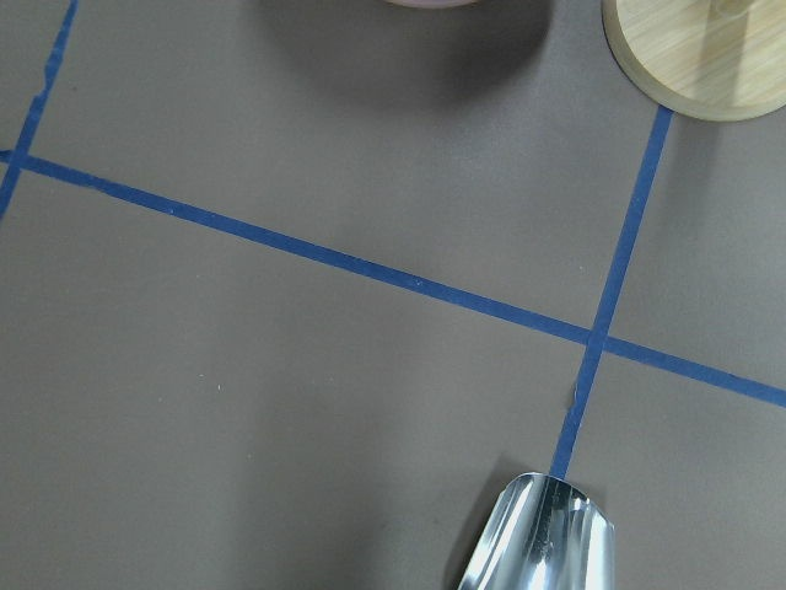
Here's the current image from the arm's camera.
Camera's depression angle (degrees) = 85
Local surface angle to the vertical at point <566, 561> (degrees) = 76
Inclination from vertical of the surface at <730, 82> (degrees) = 85
